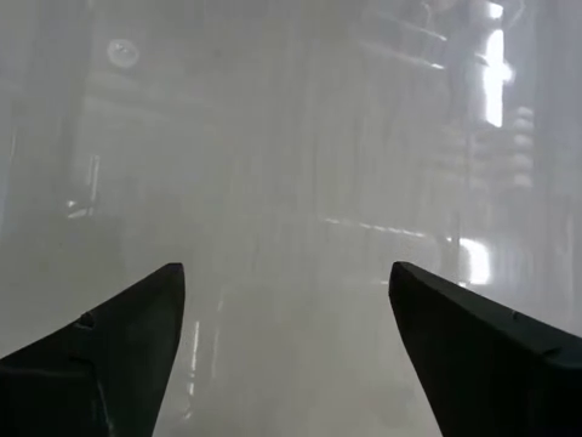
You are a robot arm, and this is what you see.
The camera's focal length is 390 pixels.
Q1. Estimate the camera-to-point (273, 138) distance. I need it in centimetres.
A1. 22.9

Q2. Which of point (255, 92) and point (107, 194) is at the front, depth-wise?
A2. point (107, 194)

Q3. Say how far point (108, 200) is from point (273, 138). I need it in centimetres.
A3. 9.7

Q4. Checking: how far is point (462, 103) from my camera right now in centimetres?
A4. 30.1

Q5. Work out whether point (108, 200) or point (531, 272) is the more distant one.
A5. point (531, 272)

